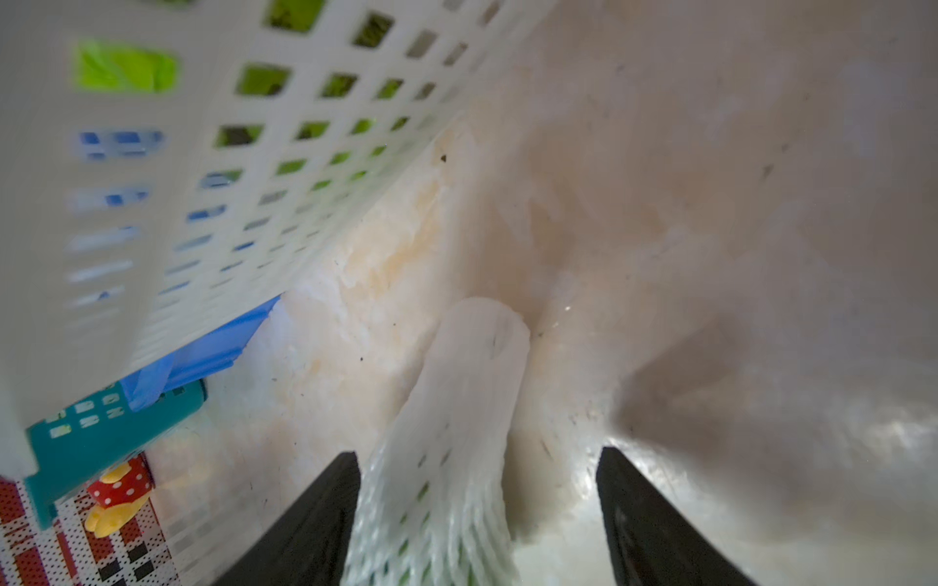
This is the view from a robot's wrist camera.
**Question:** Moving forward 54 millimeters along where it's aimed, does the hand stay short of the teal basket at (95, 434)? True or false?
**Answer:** True

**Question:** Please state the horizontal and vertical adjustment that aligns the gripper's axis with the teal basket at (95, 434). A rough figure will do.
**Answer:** Move the gripper 279 millimeters left and 110 millimeters down.

